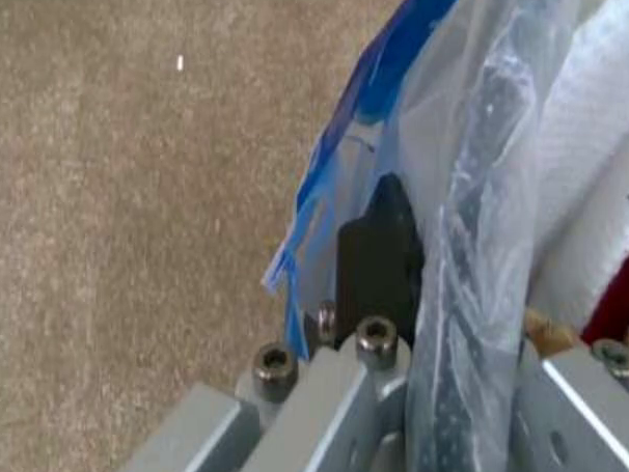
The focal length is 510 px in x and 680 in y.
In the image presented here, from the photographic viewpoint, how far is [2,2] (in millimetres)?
436

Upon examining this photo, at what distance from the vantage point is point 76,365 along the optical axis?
0.368 metres

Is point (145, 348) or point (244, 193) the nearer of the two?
point (145, 348)

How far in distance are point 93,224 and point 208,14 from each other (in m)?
0.171

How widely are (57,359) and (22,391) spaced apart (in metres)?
0.025

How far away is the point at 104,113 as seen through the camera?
42.1cm

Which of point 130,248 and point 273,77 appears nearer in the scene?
point 130,248

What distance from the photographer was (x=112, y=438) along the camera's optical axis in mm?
359

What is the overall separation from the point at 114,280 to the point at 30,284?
5.6cm

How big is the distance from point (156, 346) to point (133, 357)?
1.6cm

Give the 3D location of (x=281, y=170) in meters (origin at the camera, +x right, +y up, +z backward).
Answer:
(-0.026, 0.041, -0.429)

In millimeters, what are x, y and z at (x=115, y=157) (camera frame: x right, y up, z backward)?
(-155, 47, -413)

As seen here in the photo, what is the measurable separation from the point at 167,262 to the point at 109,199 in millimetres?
59

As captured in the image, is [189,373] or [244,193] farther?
[244,193]

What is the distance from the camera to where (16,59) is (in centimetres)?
42.4

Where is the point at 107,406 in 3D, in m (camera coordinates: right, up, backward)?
(-0.142, -0.088, -0.365)

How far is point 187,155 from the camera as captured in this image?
42.1cm

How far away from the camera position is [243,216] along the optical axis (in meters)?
0.413

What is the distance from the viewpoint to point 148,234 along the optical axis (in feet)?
1.311

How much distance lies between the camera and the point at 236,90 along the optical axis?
17.43 inches

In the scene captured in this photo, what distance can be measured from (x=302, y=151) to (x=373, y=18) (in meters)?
0.132
